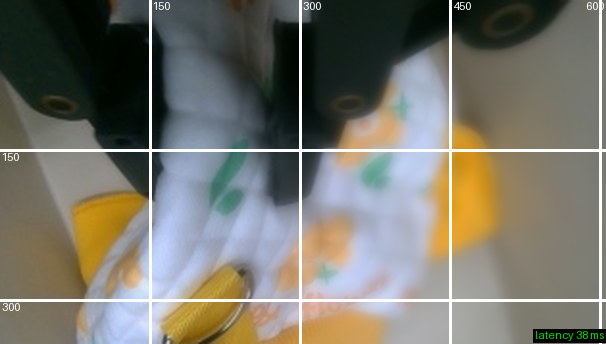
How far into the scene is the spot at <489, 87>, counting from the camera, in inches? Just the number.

6.3

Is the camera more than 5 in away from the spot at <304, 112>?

No.

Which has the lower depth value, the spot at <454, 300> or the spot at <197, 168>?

spot at <197, 168>

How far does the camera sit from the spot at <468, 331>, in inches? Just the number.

7.8

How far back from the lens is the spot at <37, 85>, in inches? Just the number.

2.5

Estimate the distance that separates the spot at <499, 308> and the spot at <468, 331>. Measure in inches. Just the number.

0.7

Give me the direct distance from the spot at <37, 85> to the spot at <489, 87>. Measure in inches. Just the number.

5.8

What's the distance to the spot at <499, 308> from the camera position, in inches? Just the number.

7.8

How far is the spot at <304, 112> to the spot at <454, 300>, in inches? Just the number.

6.1

